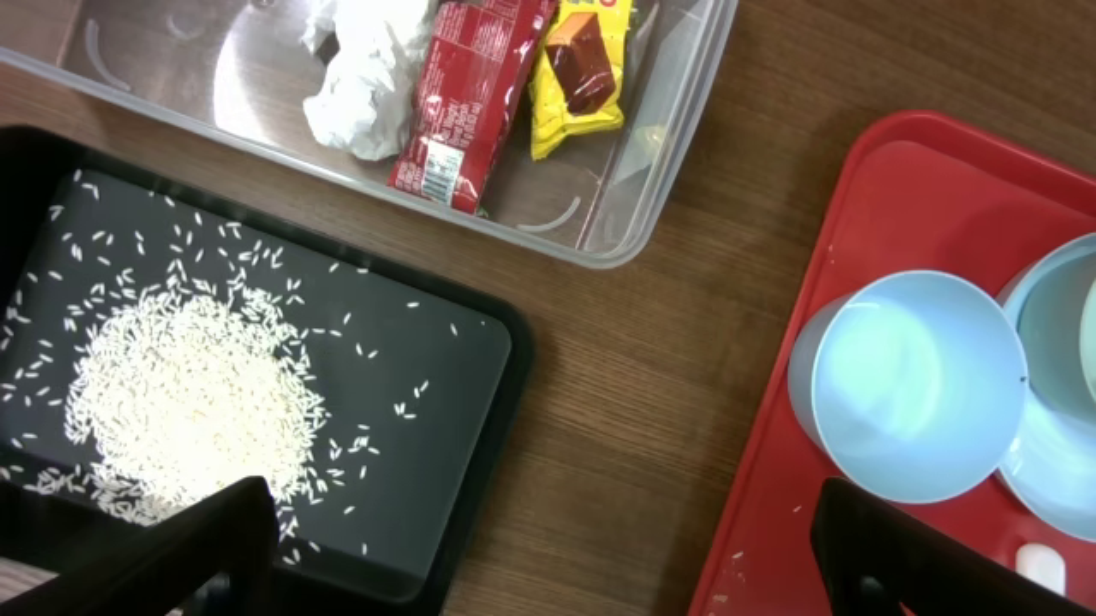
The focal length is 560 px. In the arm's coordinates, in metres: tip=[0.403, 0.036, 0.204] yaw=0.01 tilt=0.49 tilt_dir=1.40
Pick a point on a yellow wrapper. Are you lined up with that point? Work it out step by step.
Yellow wrapper: at (579, 62)
Going straight down, the gripper lands at: (511, 379)
Offset right in the picture ≈ 0.031 m
Offset up in the picture ≈ 0.156 m
Picture right, in the arm's axes = (cos(yaw), sin(yaw)) = (cos(0.01), sin(0.01)) = (1.000, 0.010)
Picture up, in the arm's axes = (-sin(yaw), cos(yaw)) = (-0.010, 1.000)
Move = offset right × picture right + offset up × picture up = 0.031 × (1.000, 0.010) + 0.156 × (-0.010, 1.000) = (0.029, 0.156) m
Target = tip + move = (0.403, 0.036) + (0.029, 0.156) = (0.432, 0.192) m
Length of the move = √(0.029² + 0.156²) = 0.159 m
Lined up (within 0.02 m)? 0.159 ≥ 0.02, so no
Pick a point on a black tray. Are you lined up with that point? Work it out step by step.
Black tray: at (59, 531)
Going straight down, the gripper lands at: (511, 379)
Offset right in the picture ≈ -0.227 m
Offset up in the picture ≈ -0.077 m
Picture right, in the arm's axes = (cos(yaw), sin(yaw)) = (cos(0.01), sin(0.01)) = (1.000, 0.010)
Picture up, in the arm's axes = (-sin(yaw), cos(yaw)) = (-0.010, 1.000)
Move = offset right × picture right + offset up × picture up = -0.227 × (1.000, 0.010) + (-0.077) × (-0.010, 1.000) = (-0.226, -0.079) m
Target = tip + move = (0.403, 0.036) + (-0.226, -0.079) = (0.177, -0.043) m
Length of the move = √((-0.226)² + (-0.079)²) = 0.239 m
Lined up (within 0.02 m)? 0.239 ≥ 0.02, so no
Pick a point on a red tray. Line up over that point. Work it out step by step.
Red tray: at (953, 204)
Going straight down, the gripper lands at: (511, 379)
Offset right in the picture ≈ 0.265 m
Offset up in the picture ≈ 0.104 m
Picture right, in the arm's axes = (cos(yaw), sin(yaw)) = (cos(0.01), sin(0.01)) = (1.000, 0.010)
Picture up, in the arm's axes = (-sin(yaw), cos(yaw)) = (-0.010, 1.000)
Move = offset right × picture right + offset up × picture up = 0.265 × (1.000, 0.010) + 0.104 × (-0.010, 1.000) = (0.264, 0.107) m
Target = tip + move = (0.403, 0.036) + (0.264, 0.107) = (0.667, 0.143) m
Length of the move = √(0.264² + 0.107²) = 0.285 m
Lined up already (within 0.02 m)? 0.285 ≥ 0.02, so no
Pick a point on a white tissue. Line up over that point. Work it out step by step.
White tissue: at (360, 112)
Going straight down, the gripper lands at: (511, 379)
Offset right in the picture ≈ -0.069 m
Offset up in the picture ≈ 0.124 m
Picture right, in the arm's axes = (cos(yaw), sin(yaw)) = (cos(0.01), sin(0.01)) = (1.000, 0.010)
Picture up, in the arm's axes = (-sin(yaw), cos(yaw)) = (-0.010, 1.000)
Move = offset right × picture right + offset up × picture up = -0.069 × (1.000, 0.010) + 0.124 × (-0.010, 1.000) = (-0.070, 0.123) m
Target = tip + move = (0.403, 0.036) + (-0.070, 0.123) = (0.333, 0.159) m
Length of the move = √((-0.070)² + 0.123²) = 0.142 m
Lined up already (within 0.02 m)? 0.142 ≥ 0.02, so no
